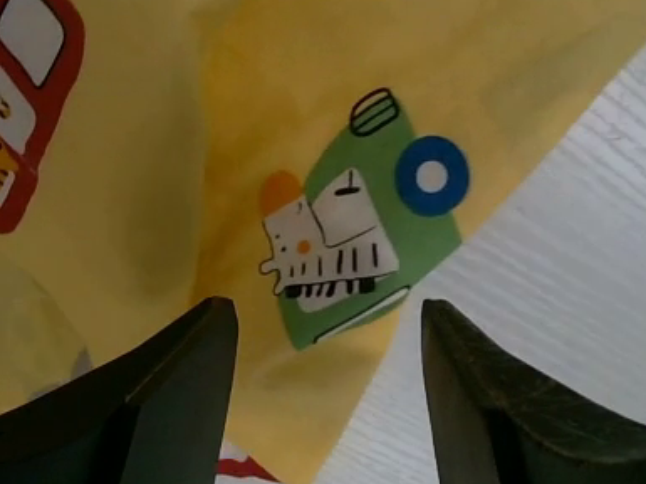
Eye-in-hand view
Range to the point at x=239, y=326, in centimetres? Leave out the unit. 18
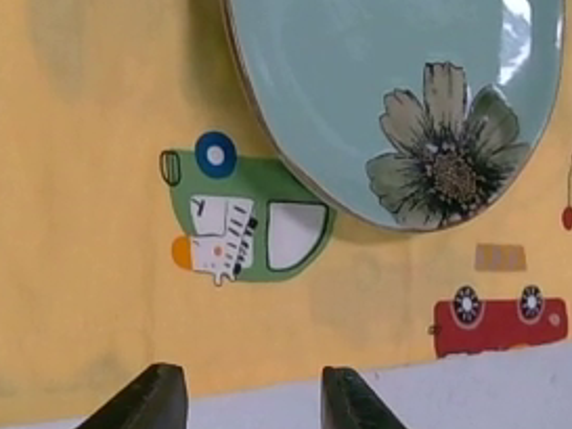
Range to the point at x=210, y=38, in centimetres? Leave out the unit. 32
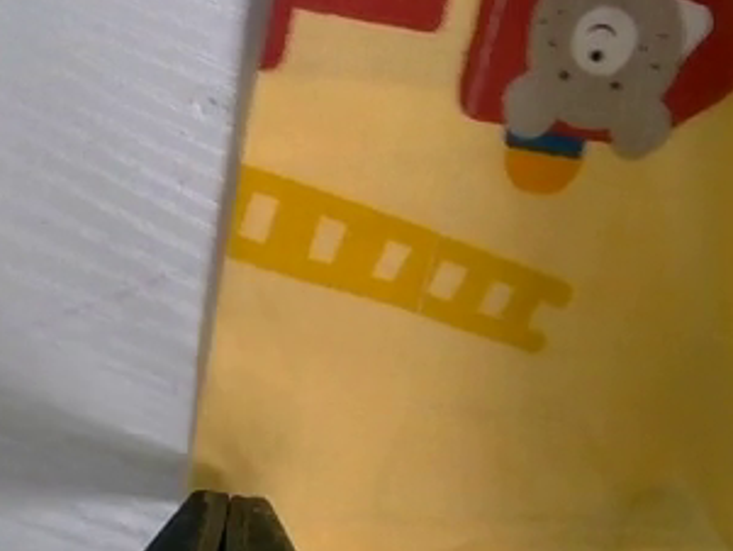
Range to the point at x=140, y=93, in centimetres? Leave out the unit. 13
